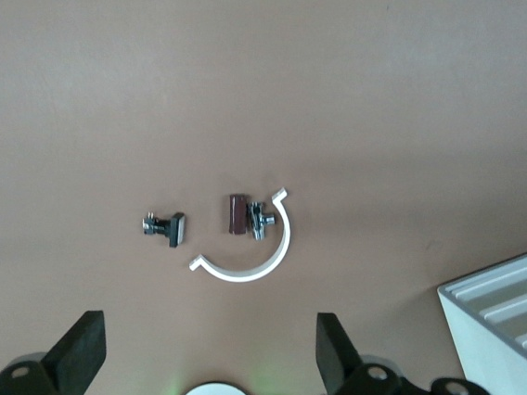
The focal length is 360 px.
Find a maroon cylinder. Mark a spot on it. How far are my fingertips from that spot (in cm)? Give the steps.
Where the fingertips would meet: at (210, 332), depth ≈ 16.4 cm
Maroon cylinder: at (237, 199), depth ≈ 55.9 cm
Ahead = object depth - fingertip depth = 55.9 - 16.4 = 39.5 cm
Right of the fingertips ≈ 1.7 cm
Down from the fingertips ≈ -5.8 cm
Straight-line distance = √(ahead² + right² + down²) = √(39.5² + 1.7² + (-5.8)²) = 40.0 cm
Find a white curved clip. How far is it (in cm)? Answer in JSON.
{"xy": [228, 275], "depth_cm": 59.1}
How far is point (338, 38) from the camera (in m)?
0.527
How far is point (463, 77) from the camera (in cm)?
54.4
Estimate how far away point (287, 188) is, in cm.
57.8
